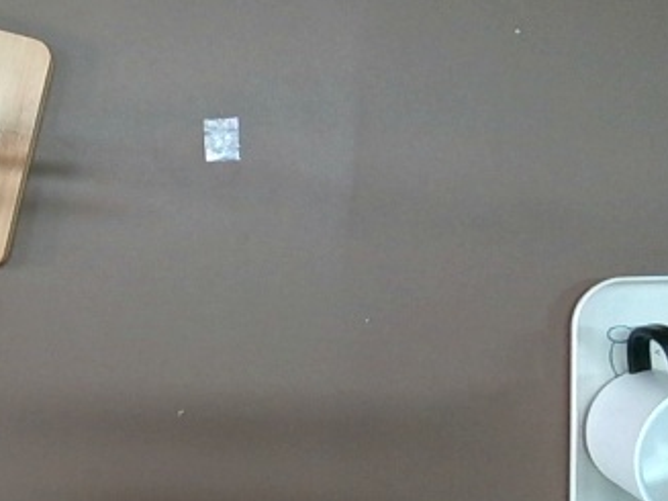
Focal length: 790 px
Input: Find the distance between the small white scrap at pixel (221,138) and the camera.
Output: 55.1 centimeters
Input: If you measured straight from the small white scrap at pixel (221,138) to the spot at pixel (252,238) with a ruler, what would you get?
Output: 7.2 centimeters
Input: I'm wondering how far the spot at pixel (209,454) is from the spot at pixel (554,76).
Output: 35.7 centimeters
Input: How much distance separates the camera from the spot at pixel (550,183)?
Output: 58.1 centimeters
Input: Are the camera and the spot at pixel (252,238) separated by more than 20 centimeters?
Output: Yes
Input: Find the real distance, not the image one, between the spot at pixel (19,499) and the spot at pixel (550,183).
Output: 43.7 centimeters
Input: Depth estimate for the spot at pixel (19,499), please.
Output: 52.8 centimeters
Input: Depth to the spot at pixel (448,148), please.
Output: 57.1 centimeters
